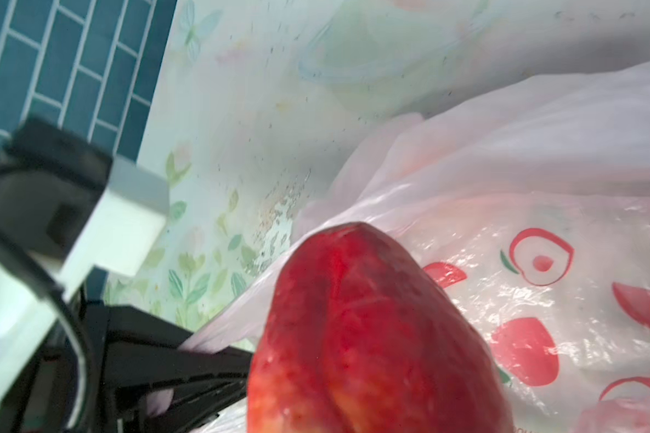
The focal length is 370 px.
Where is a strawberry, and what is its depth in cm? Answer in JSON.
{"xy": [378, 389], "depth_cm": 7.0}
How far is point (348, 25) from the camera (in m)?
0.457
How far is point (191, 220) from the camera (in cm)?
52.9
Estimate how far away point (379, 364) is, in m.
0.072
